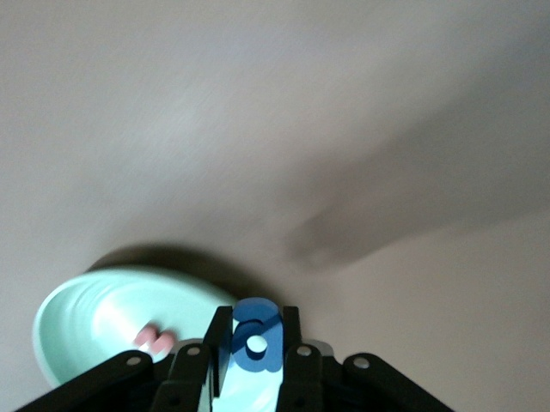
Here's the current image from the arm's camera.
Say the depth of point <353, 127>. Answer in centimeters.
roughly 17.1 centimeters
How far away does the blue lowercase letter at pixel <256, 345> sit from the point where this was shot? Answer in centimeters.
roughly 15.4 centimeters
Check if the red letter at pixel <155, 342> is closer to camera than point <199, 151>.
no
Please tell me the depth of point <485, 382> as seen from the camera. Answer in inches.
roughly 9.1 inches
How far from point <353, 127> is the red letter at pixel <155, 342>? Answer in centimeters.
roughly 21.0 centimeters
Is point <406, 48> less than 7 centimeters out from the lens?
no
